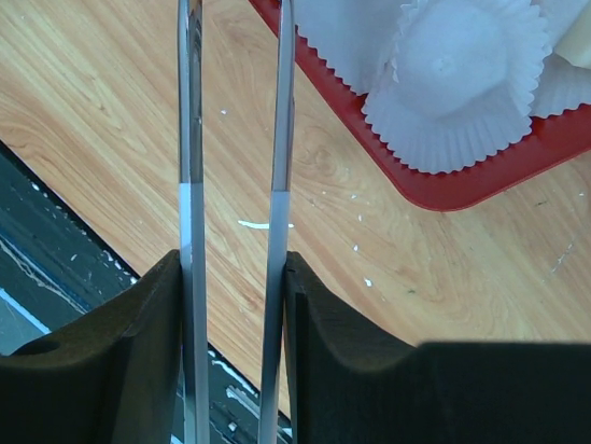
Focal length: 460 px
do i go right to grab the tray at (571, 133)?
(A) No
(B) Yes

B

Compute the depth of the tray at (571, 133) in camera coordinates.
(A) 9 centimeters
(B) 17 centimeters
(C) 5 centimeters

B

